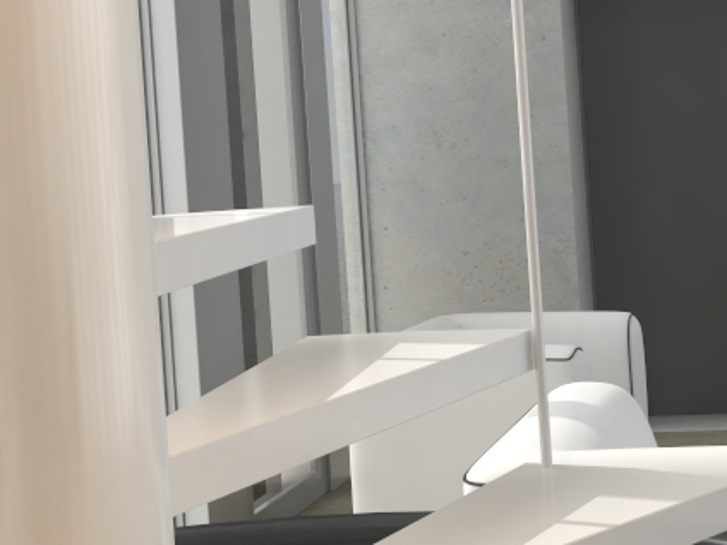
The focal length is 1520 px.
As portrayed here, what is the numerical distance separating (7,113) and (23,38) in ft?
0.20

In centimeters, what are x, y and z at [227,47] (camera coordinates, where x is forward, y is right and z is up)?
(507, -45, 74)

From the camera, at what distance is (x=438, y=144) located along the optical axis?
255 inches

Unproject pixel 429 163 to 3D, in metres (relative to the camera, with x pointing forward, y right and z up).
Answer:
(6.50, 0.28, 0.46)

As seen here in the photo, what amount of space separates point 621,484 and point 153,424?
914 millimetres

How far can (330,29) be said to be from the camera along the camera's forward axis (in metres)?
6.32

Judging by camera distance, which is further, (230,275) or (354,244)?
(354,244)

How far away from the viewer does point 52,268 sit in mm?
1288

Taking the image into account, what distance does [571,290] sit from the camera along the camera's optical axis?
20.9 ft

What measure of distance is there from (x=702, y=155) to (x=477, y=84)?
103 cm

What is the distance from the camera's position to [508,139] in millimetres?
6388

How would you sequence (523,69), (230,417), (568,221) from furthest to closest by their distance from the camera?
1. (568,221)
2. (523,69)
3. (230,417)

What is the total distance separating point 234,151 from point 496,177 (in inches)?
65.0

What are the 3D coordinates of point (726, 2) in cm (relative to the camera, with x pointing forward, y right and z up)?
(639, 156, 116)

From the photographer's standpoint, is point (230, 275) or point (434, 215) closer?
point (230, 275)

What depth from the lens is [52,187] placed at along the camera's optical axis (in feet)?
4.21

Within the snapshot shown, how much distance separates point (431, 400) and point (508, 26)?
455 centimetres

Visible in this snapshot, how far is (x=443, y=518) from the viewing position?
1997mm

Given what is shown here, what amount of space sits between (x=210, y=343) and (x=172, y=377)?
0.16 meters

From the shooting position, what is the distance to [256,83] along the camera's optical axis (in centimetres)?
530

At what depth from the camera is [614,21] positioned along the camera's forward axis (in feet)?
21.5

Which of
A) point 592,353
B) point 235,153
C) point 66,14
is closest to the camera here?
point 66,14

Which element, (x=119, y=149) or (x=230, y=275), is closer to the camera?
(x=119, y=149)
